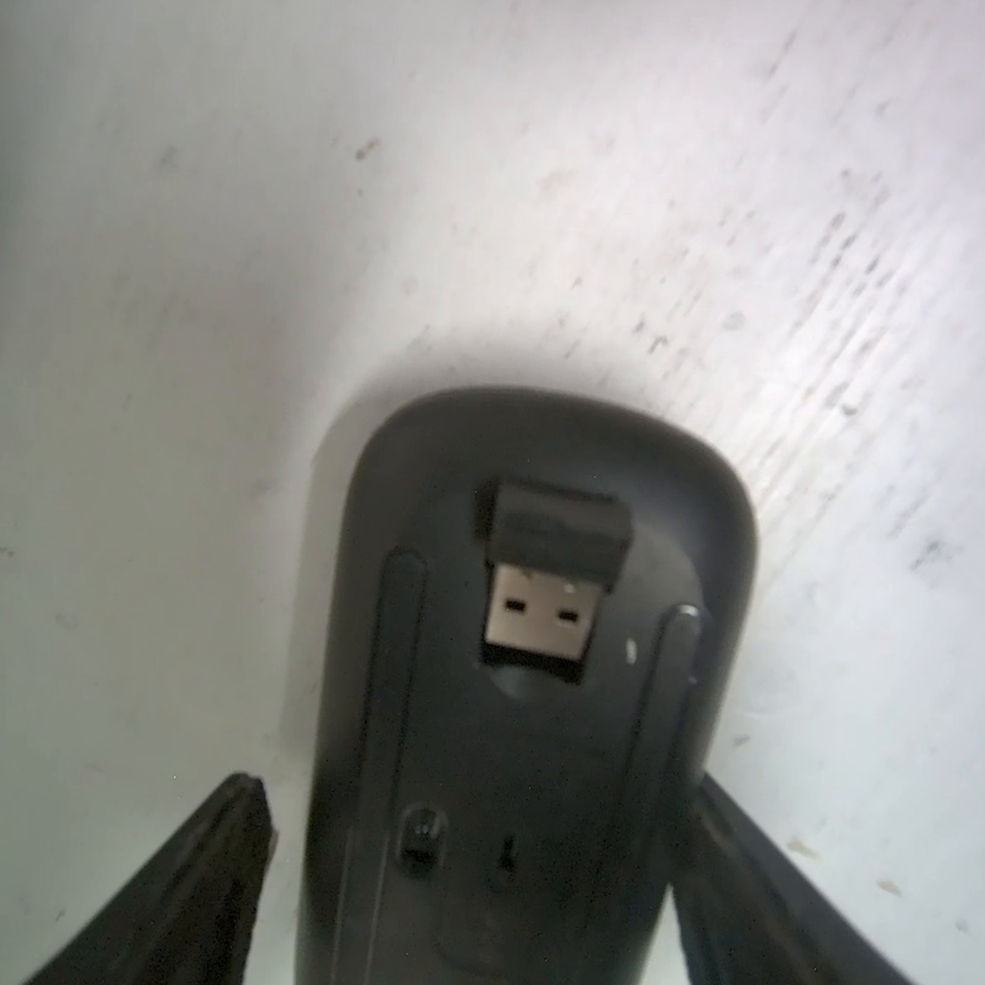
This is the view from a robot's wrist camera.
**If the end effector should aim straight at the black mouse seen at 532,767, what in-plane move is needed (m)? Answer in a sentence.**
That's 0.008 m right and 0.024 m up.

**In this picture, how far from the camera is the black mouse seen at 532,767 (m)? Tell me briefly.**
About 0.073 m from the camera.

